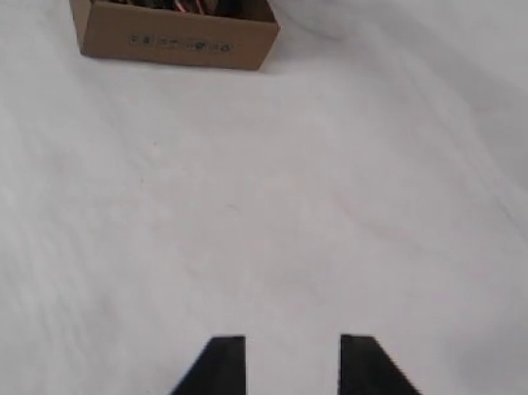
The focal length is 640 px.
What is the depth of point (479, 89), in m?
0.669
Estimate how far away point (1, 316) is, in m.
0.362
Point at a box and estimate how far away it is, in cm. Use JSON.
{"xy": [174, 39], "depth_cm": 48.9}
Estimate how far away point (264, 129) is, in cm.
51.8
